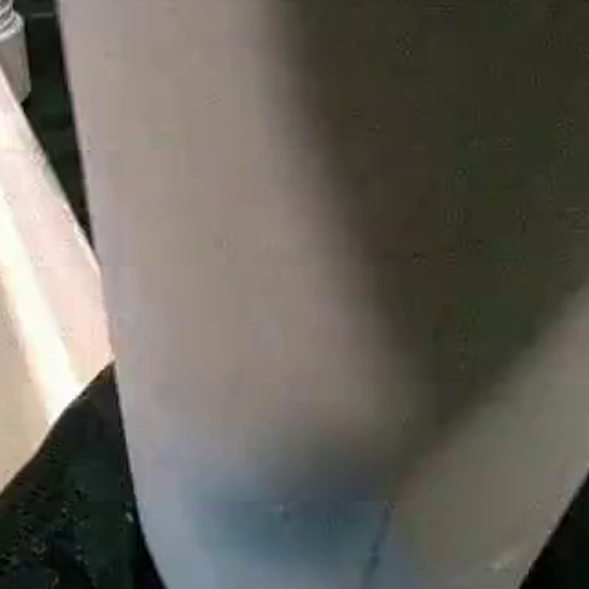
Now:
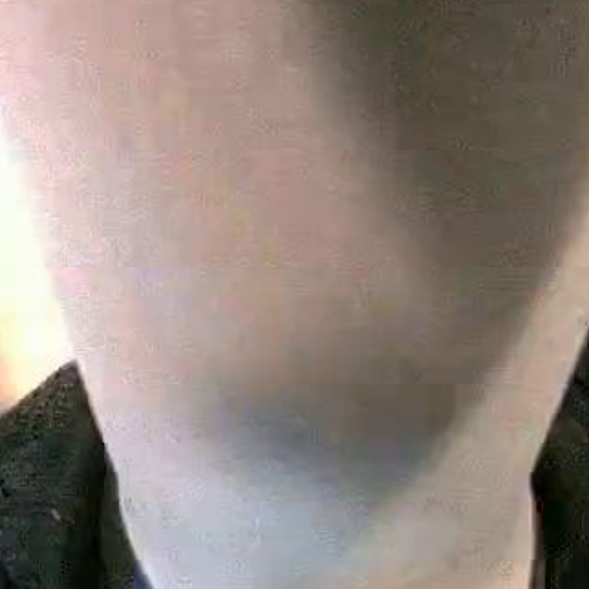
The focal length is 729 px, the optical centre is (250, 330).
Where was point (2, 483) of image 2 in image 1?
on the gripper
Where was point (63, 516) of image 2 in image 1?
on the gripper
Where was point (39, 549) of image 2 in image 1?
on the gripper
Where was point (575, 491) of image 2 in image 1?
on the gripper
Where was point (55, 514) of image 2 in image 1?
on the gripper
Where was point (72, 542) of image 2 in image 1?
on the gripper
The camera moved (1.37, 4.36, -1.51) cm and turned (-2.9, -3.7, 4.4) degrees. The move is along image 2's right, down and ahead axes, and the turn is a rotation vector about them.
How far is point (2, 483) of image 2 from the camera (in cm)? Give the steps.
Match in image 1: it moves with the camera, so can't triangulate
Depth: about 7.4 cm
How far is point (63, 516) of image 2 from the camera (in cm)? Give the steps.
Match in image 1: it moves with the camera, so can't triangulate
Depth: about 7.3 cm
